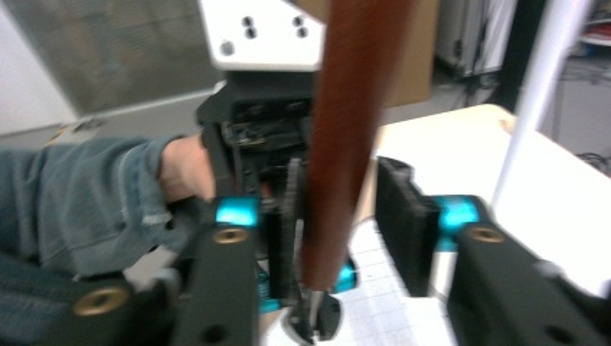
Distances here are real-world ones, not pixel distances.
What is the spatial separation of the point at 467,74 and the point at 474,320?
222.5 centimetres

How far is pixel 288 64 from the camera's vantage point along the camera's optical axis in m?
0.127

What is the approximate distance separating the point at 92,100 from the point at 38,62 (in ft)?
1.289

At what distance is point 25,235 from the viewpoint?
0.971ft

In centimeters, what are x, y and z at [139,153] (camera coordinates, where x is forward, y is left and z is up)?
(27.0, 14.4, 1.6)

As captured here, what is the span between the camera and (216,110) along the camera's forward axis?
0.171 meters

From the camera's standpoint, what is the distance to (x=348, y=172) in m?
0.079

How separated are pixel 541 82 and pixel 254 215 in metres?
0.276

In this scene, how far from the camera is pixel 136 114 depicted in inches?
99.43

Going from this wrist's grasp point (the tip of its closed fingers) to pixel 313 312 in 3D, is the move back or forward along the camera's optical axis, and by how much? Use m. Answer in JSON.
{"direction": "forward", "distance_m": 0.023}

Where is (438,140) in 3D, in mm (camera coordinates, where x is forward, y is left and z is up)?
(544, -232, 56)

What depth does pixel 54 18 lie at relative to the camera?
6.886ft

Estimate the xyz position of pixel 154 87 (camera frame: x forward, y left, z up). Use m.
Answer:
(2.533, 1.223, 0.693)

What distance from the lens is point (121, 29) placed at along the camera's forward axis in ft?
7.335

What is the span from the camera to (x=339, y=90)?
0.214ft

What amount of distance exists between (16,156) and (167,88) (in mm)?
2519

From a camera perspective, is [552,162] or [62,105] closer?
[552,162]

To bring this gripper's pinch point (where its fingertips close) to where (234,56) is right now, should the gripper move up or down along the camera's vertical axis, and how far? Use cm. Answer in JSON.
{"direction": "up", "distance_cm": 5.1}

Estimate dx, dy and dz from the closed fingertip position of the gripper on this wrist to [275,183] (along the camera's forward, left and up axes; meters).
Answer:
(0.068, 0.026, 0.000)

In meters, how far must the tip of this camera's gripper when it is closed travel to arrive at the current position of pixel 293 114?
0.066

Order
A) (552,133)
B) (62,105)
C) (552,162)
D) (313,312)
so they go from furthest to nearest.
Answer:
(62,105)
(552,133)
(552,162)
(313,312)

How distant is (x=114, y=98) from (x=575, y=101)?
3.161 metres

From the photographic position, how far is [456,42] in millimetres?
1962

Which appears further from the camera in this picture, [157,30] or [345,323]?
[157,30]

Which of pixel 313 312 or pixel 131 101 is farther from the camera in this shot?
pixel 131 101

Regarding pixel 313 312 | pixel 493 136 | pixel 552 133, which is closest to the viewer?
pixel 313 312

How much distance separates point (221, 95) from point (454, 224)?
0.139 m
